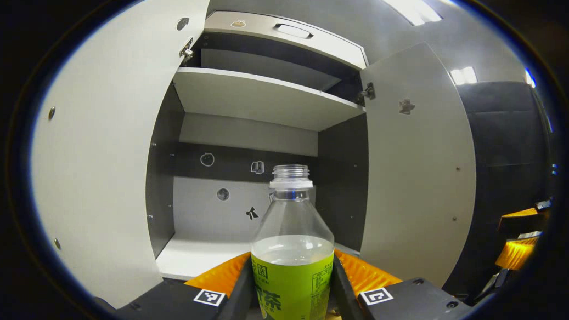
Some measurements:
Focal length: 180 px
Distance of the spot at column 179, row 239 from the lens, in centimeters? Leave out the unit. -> 40.0
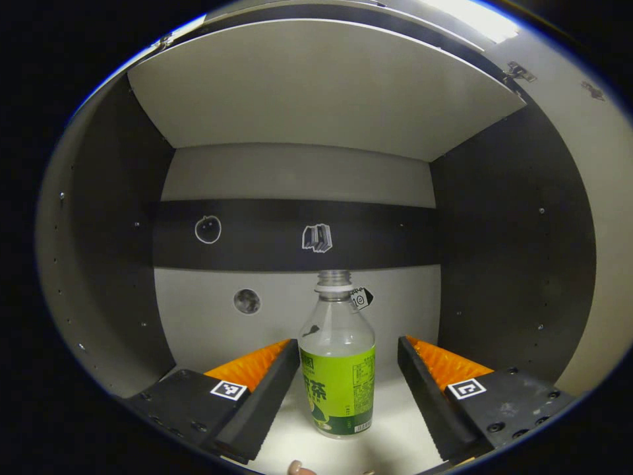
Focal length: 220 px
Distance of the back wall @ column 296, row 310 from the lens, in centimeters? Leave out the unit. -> 28.4
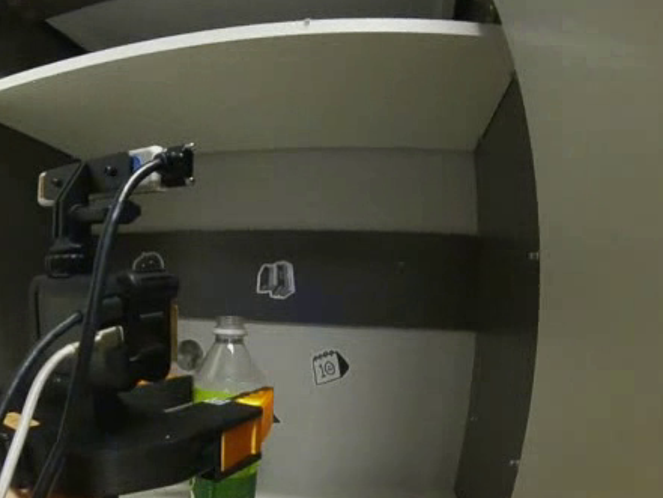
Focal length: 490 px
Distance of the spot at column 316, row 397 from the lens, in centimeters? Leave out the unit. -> 48.6
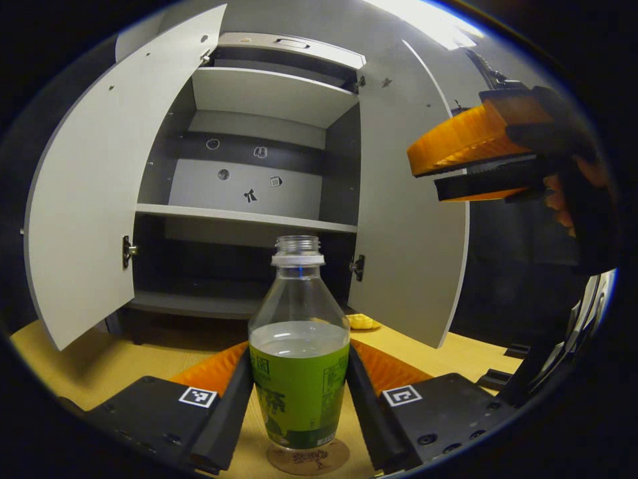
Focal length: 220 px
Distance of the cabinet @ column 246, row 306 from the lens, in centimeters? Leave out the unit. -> 40.3
